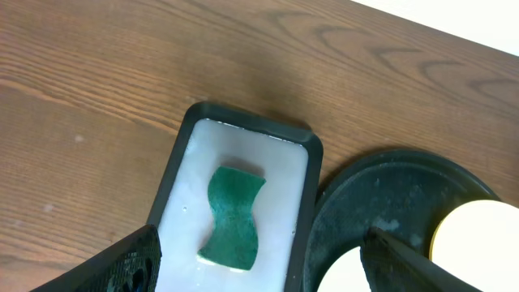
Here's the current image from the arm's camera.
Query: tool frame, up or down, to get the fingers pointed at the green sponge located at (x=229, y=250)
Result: Down.
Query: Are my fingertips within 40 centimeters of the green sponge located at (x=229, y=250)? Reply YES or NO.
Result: YES.
